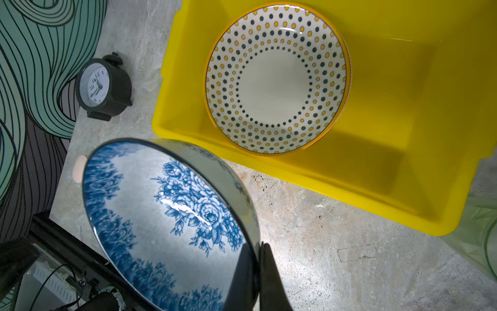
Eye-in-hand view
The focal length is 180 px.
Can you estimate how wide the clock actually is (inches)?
Around 4.4 inches.
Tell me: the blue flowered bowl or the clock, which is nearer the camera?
The blue flowered bowl.
